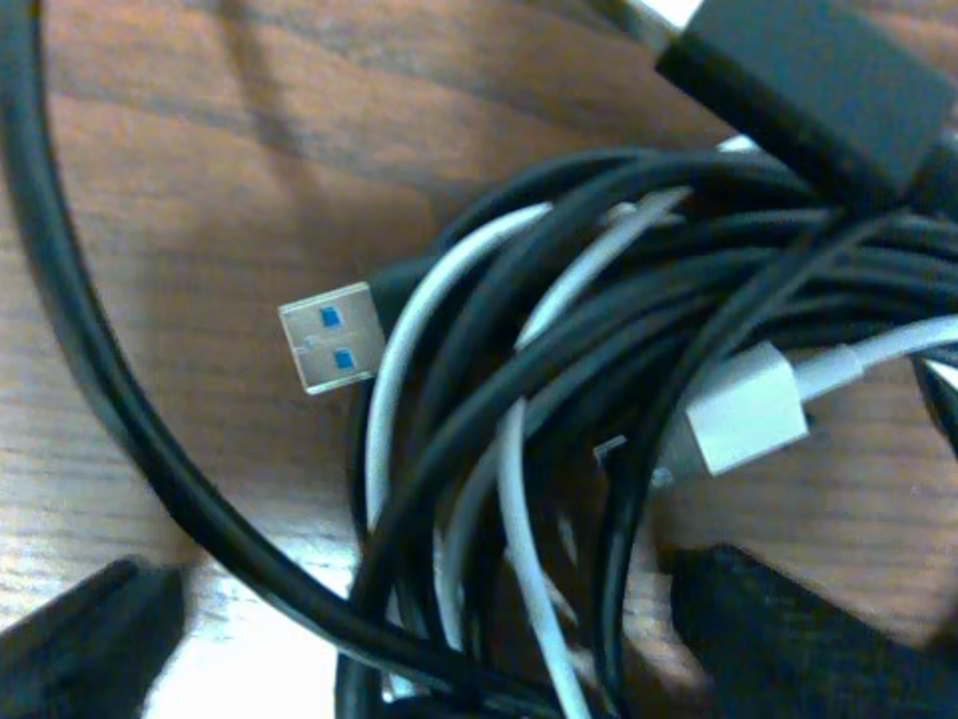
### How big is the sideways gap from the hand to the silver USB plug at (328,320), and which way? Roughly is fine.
left: 0.01 m

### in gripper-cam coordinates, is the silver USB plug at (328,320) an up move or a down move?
up

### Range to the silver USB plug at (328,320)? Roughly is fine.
approx. 0.09 m

